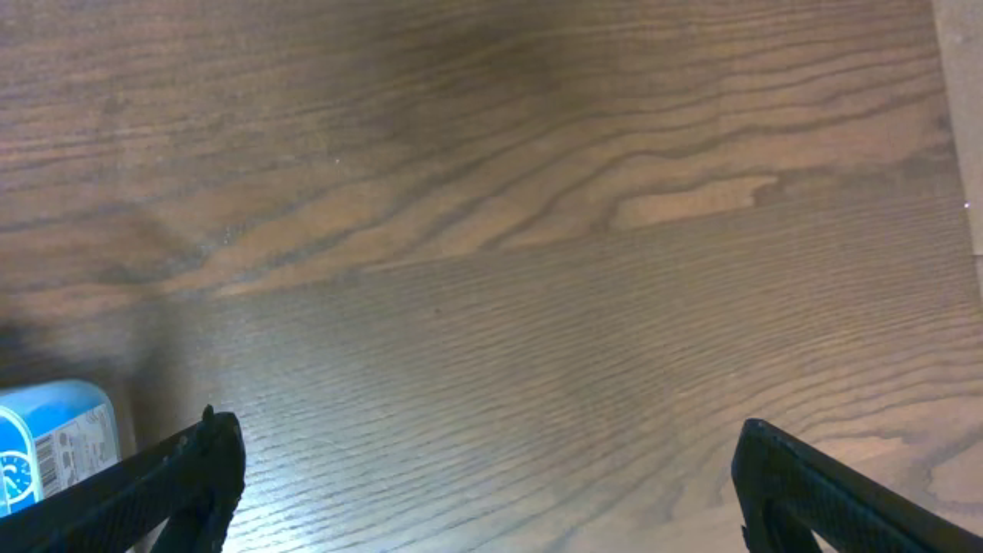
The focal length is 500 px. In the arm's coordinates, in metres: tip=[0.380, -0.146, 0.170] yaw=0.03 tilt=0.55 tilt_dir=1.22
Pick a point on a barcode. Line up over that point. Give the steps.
Barcode: pixel (46, 444)
Where the gripper would land: (413, 363)
Offset right in the image ≈ -0.147 m
Offset up in the image ≈ -0.026 m
Image right, in the arm's axes = (cos(yaw), sin(yaw)) = (cos(0.03), sin(0.03)) = (1.000, 0.030)
Image up, in the arm's axes = (-sin(yaw), cos(yaw)) = (-0.030, 1.000)
Move = offset right × image right + offset up × image up = -0.147 × (1.000, 0.030) + (-0.026) × (-0.030, 1.000) = (-0.146, -0.030) m
Goal = tip + move = (0.380, -0.146) + (-0.146, -0.030) = (0.234, -0.176) m
Distance to move = √((-0.146)² + (-0.030)²) = 0.149 m
Already lined up (within 0.02 m)? 0.149 ≥ 0.02, so no
